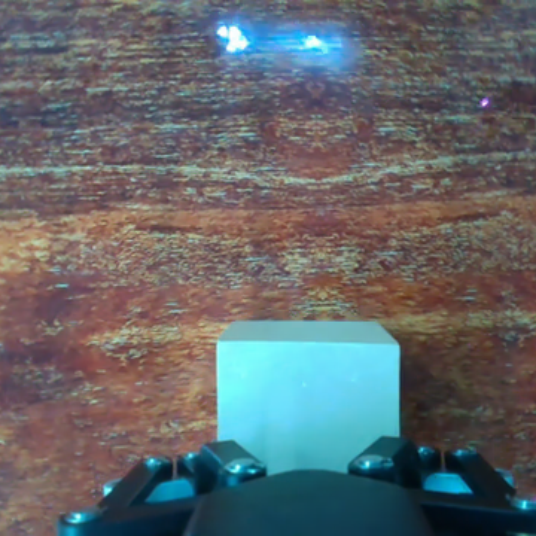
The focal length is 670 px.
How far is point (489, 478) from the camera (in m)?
0.141
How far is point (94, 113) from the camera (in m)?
0.275
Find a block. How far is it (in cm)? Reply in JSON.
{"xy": [307, 371], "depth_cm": 17.6}
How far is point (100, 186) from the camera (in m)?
0.274
